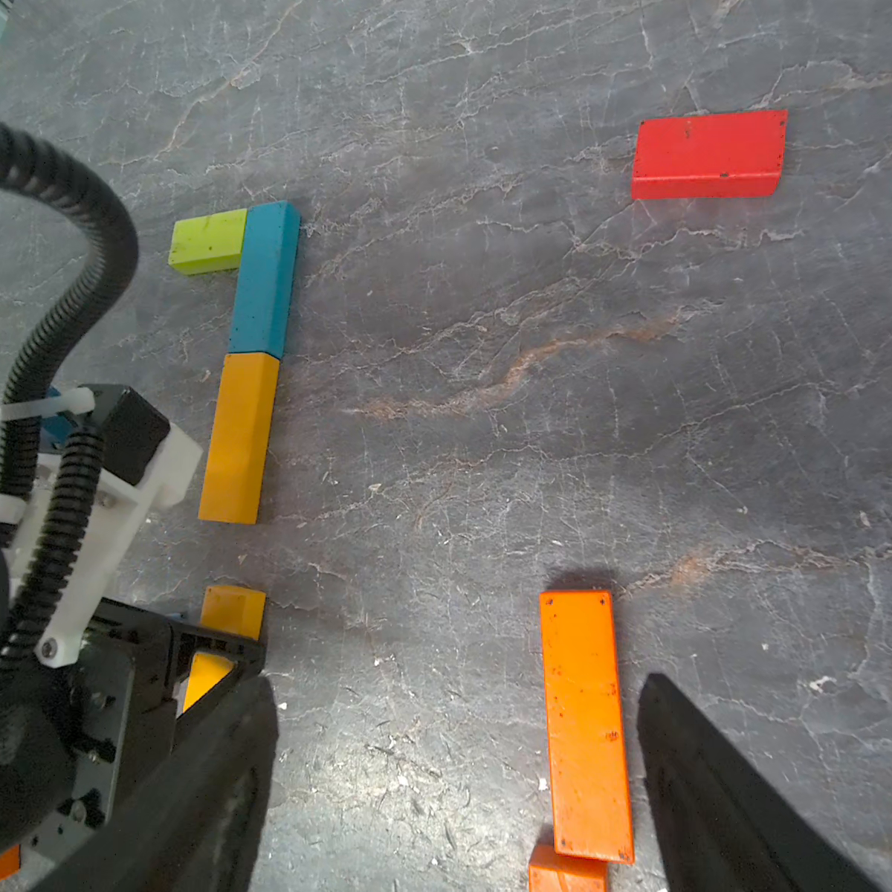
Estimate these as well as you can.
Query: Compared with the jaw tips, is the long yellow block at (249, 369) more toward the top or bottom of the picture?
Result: The long yellow block at (249, 369) is closer to the top edge than the jaw tips.
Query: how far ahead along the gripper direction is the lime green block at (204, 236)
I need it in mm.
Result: That'd be 275 mm.
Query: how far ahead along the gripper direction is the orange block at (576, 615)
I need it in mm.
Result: That'd be 89 mm.
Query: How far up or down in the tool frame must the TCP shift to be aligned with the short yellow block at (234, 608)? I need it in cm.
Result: Move the gripper 10.7 cm down.
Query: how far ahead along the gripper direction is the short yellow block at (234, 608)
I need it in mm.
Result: That'd be 133 mm.
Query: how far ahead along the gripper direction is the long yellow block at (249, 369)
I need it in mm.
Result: That'd be 209 mm.
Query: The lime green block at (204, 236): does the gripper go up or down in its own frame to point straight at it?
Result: Move up.
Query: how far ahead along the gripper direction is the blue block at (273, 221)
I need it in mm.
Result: That'd be 260 mm.
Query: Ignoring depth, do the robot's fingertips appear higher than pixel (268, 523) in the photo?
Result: No.
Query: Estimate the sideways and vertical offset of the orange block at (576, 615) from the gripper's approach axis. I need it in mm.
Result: It's 47 mm to the right and 66 mm down in the gripper's frame.
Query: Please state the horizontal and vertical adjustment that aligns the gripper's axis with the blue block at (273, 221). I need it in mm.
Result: Aligning the claw with the blue block at (273, 221) in the tool frame takes 114 mm to the left and 60 mm up.
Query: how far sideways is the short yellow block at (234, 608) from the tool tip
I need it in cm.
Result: It's 11.9 cm to the left.
